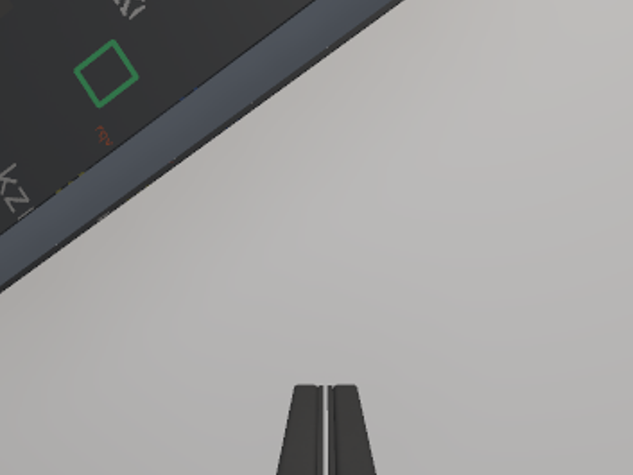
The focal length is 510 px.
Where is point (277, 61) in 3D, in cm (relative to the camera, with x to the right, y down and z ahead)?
(-0.9, -4.1, 12.0)

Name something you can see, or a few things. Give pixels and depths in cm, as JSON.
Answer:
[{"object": "book", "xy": [86, 63], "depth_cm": 10.7}]

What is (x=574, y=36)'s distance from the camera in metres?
0.12

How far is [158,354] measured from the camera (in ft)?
0.46

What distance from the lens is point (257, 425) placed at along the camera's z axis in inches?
5.37

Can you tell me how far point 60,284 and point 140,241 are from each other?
2.7 centimetres

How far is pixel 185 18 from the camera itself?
0.10m

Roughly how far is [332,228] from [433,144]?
3.3 cm

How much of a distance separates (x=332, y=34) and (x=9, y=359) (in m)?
0.13

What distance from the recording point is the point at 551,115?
125 mm

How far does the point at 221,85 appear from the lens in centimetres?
11.4

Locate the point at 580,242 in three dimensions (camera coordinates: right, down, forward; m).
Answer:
(0.065, 0.001, 0.125)

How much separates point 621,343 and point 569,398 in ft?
0.06

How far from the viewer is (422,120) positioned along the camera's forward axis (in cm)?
12.9

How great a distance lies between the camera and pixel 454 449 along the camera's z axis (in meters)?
0.13
